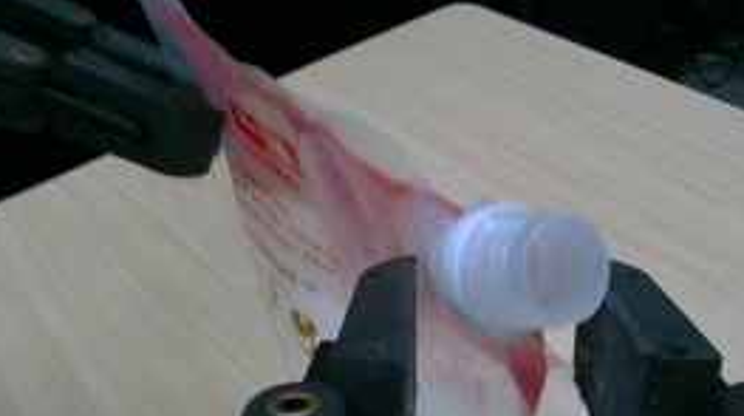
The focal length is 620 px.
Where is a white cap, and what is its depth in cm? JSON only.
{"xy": [519, 270], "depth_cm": 7.4}
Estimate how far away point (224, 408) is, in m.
0.30
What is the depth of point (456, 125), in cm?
45.9
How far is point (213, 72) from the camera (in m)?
0.15
